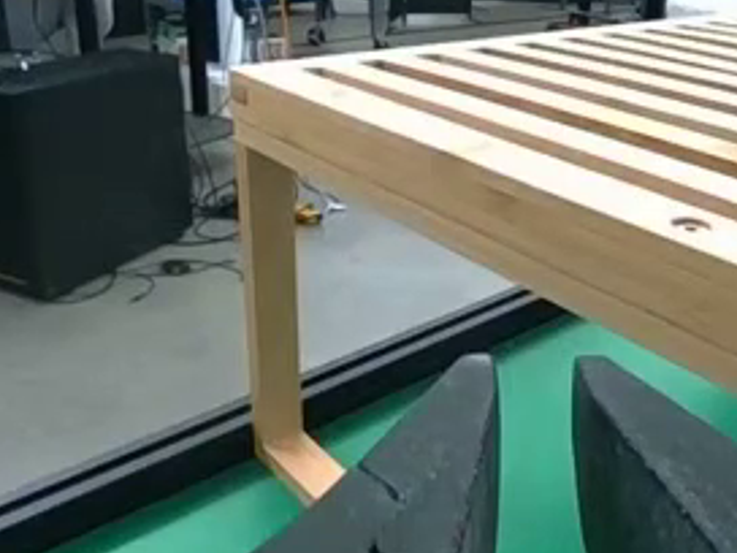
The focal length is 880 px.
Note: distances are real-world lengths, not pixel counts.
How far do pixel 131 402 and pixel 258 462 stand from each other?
156.8cm

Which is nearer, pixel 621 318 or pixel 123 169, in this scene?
pixel 621 318

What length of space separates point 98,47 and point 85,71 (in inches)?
30.22

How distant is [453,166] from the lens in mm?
216

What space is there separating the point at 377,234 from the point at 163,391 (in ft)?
3.34

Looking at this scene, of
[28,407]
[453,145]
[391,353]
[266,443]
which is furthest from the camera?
[28,407]

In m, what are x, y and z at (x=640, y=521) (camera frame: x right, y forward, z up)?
(0.024, 0.077, -0.022)

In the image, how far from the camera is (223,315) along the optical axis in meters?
2.19

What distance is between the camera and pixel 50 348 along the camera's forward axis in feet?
6.80

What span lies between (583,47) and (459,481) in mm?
300

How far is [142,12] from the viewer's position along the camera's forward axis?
3456 millimetres

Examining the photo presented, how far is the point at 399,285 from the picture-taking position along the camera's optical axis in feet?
7.91

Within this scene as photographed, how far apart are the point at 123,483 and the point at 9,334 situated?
75.75 inches

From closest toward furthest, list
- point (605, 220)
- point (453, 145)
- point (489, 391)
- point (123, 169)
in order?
point (489, 391) < point (605, 220) < point (453, 145) < point (123, 169)

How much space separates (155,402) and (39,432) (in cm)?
22.3

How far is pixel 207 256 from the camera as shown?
2507mm

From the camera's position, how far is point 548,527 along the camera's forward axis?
34.4 centimetres

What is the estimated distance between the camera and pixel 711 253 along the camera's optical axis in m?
0.16

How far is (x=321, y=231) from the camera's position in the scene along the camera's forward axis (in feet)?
9.06

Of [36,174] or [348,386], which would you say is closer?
[348,386]

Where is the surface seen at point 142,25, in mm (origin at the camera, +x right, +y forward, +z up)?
(-873, 3489, 982)

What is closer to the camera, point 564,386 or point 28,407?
point 564,386

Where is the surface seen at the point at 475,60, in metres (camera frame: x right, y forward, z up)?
(0.040, 0.316, 0.079)
